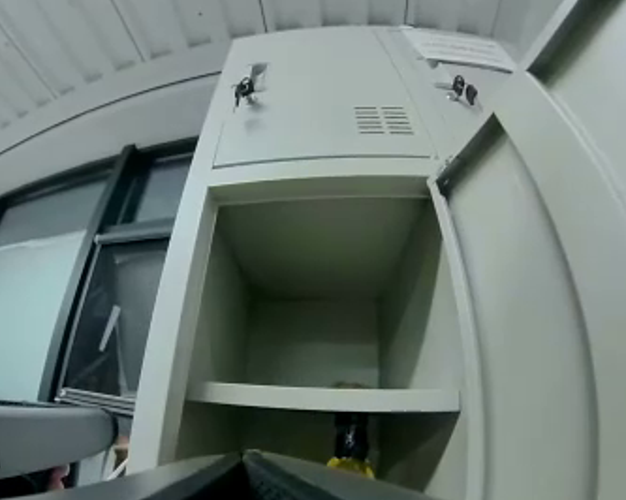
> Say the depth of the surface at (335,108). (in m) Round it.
0.39
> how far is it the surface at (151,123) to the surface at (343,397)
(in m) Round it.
1.83
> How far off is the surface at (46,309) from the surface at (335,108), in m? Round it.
1.65
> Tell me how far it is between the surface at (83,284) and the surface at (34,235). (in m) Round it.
1.03
